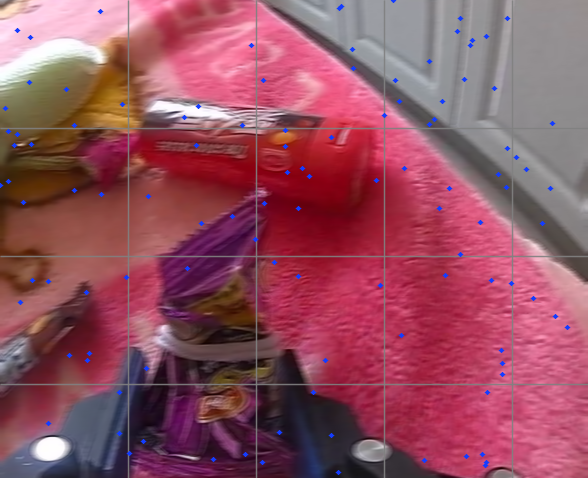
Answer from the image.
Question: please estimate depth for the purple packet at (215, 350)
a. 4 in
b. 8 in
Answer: a.

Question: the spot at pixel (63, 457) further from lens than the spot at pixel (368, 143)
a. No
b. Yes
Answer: a.

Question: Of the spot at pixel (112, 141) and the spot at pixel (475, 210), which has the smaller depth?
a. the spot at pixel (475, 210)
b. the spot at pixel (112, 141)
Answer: a.

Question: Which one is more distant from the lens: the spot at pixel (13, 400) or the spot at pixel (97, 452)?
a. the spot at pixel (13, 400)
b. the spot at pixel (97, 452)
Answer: a.

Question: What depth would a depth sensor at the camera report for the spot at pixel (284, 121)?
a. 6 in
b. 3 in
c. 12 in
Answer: a.

